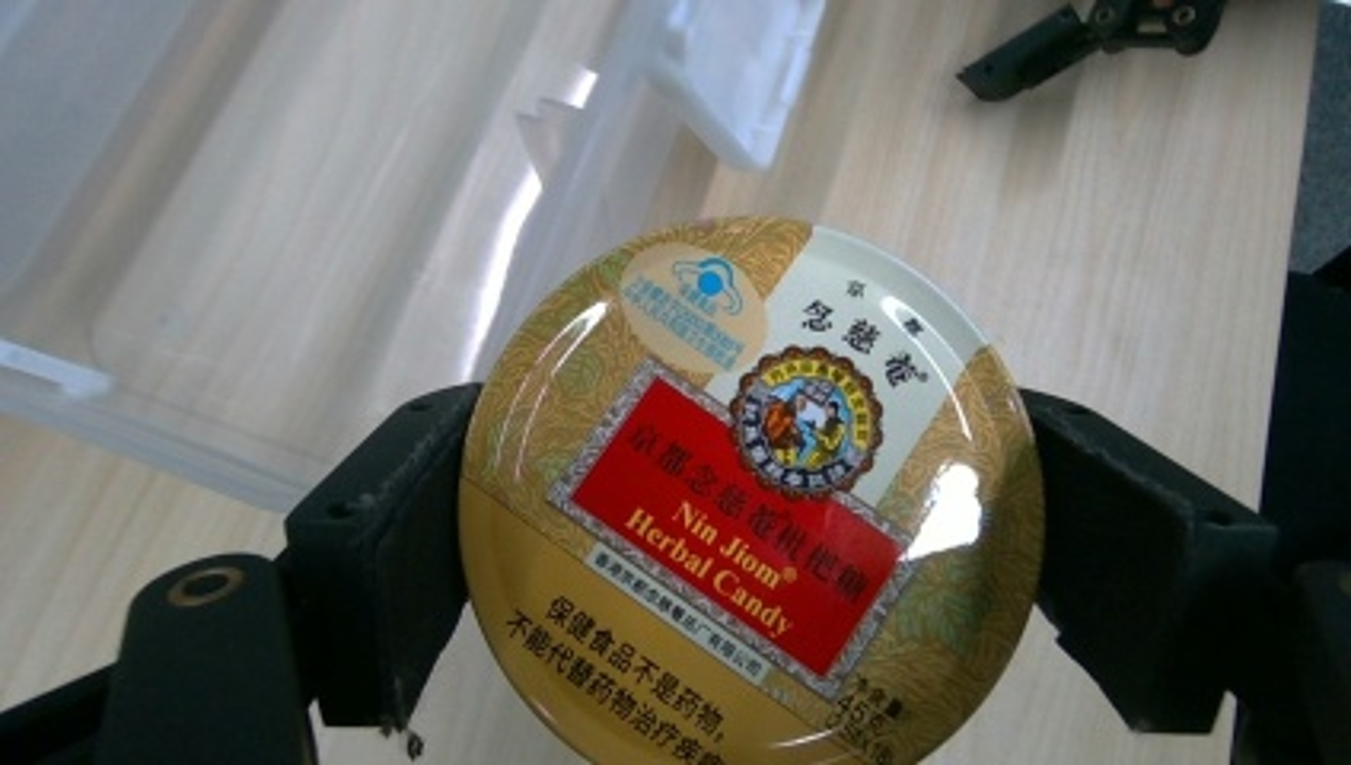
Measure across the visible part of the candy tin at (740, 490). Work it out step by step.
Real size ≈ 6.7 cm
Endpoints: (463, 490), (1037, 490)
Size in the image = 1037 - 463 = 574 px
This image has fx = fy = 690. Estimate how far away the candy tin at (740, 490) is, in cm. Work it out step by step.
Distance = focal length · real size / size in the image = 690 · 6.7 / 574 = 8.1 cm
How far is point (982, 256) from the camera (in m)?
0.25
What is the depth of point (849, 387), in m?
0.08
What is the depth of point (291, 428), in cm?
23.8
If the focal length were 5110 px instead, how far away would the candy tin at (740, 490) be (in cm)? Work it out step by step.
Distance = focal length · real size / size in the image = 5110 · 6.7 / 574 = 59.6 cm
